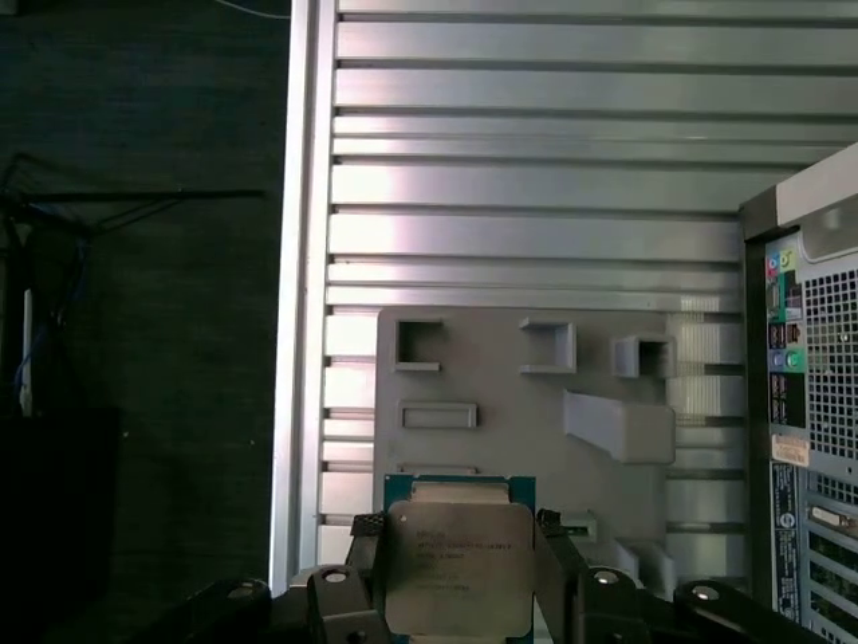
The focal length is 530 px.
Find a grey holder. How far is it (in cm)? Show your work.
Location: (636, 432)
Edges: (614, 459), (622, 401)
Size in the image = sqrt((622 - 614)^2 + (459 - 401)^2) = 59 px
True size ≈ 3.0 cm
Distance from the camera = focal length * true size / size in the image = 530 * 3.0 / 59 = 26.9 cm
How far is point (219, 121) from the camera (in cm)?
130.5
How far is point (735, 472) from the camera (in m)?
0.400
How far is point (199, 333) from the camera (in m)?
1.260
